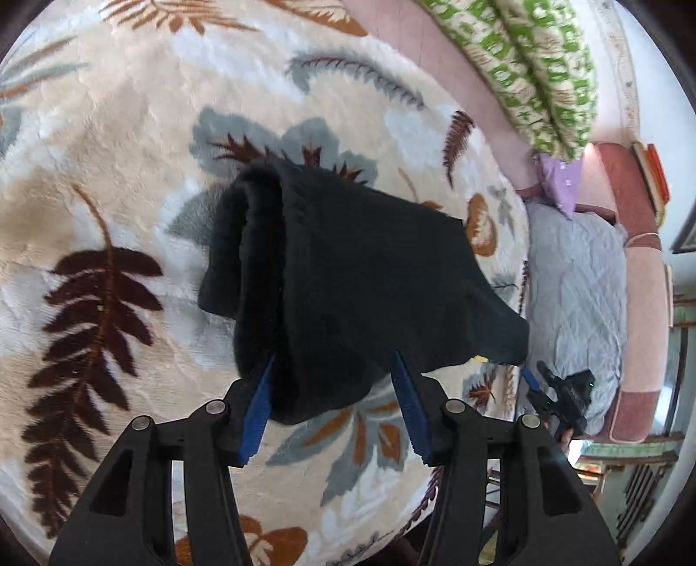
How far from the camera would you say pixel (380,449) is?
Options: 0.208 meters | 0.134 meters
0.208 meters
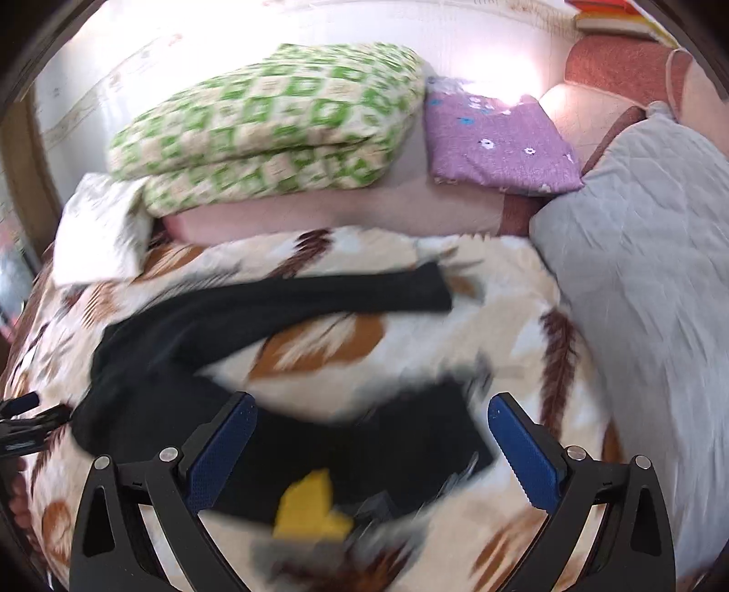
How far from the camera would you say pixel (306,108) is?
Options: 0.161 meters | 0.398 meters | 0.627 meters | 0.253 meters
0.253 meters
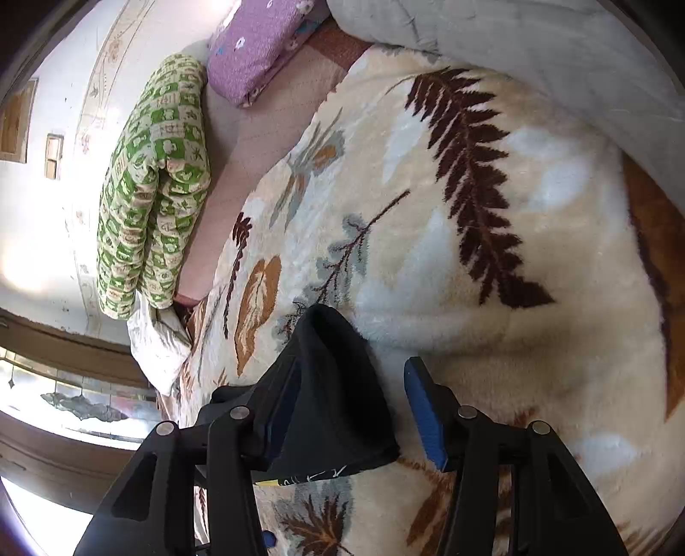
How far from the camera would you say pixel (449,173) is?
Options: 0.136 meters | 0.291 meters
0.136 meters
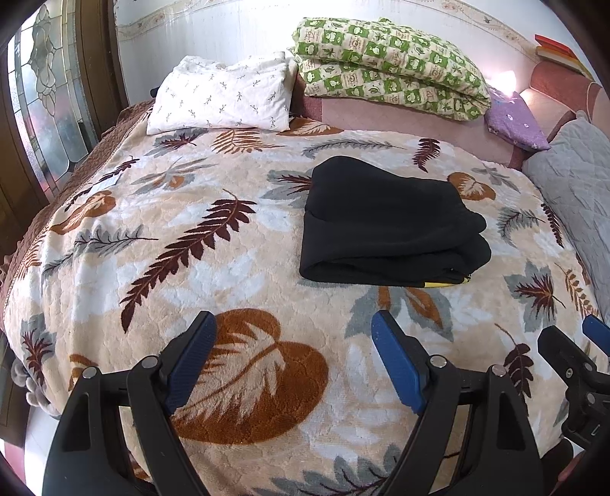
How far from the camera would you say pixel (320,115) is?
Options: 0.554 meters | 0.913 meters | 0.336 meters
0.554 meters
